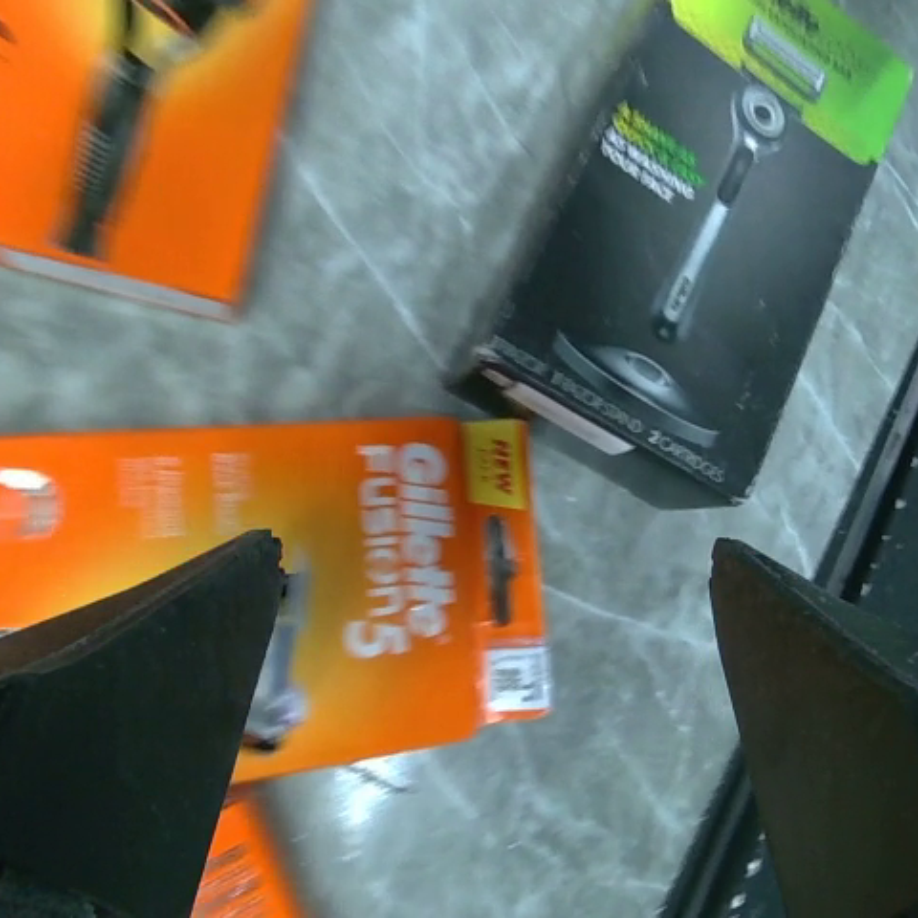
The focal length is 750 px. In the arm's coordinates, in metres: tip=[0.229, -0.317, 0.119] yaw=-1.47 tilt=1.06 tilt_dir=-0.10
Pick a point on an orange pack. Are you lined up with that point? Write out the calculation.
Orange pack: at (94, 134)
Where the gripper would land, going straight down: (413, 557)
Error right in the image: about -0.097 m
Error up in the image: about 0.116 m
Image right, in the arm's axes = (cos(yaw), sin(yaw)) = (cos(-1.47), sin(-1.47)) = (0.101, -0.995)
Image up, in the arm's axes = (-sin(yaw), cos(yaw)) = (0.995, 0.101)
Move = error right * image right + error up * image up = -0.097 * (0.101, -0.995) + 0.116 * (0.995, 0.101) = (0.106, 0.108) m
Target = tip + move = (0.229, -0.317) + (0.106, 0.108) = (0.335, -0.209) m
Distance to move = sqrt(0.106^2 + 0.108^2) = 0.151 m
Lined up (within 0.02 m)? 0.151 >= 0.02, so no
